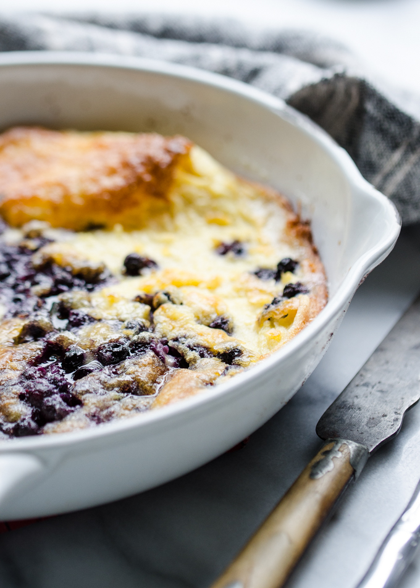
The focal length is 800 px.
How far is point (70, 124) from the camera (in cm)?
55.7
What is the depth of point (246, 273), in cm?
43.9
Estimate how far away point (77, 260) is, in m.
0.44
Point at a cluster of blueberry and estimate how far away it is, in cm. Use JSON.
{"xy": [277, 272], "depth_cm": 43.7}
